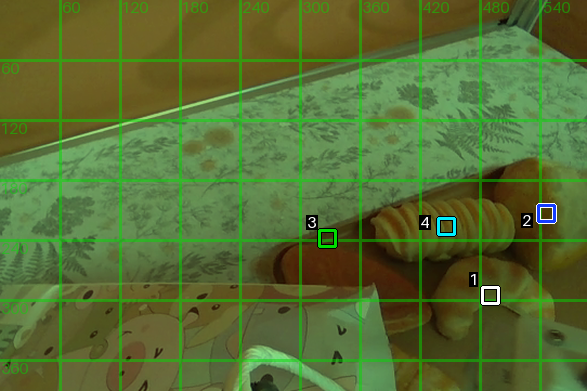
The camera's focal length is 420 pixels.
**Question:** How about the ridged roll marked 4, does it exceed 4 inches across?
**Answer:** No.

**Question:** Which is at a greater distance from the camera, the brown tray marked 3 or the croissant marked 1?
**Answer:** brown tray

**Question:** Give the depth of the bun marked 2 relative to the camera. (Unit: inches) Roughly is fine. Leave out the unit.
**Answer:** 17

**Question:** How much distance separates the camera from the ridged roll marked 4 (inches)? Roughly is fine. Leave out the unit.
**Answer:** 17

